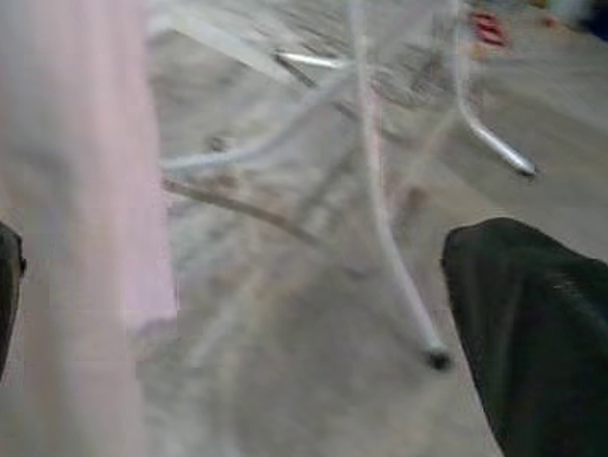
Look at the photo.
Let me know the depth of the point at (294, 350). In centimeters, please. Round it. The depth is 101 centimeters.
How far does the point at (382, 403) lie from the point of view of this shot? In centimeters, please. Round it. Somewhere near 99 centimeters.
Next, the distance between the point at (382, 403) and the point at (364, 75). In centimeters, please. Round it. Somewhere around 47 centimeters.
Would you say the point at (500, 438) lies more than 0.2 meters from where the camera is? No
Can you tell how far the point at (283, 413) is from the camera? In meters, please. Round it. It's about 0.94 meters away.
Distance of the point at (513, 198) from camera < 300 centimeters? Yes
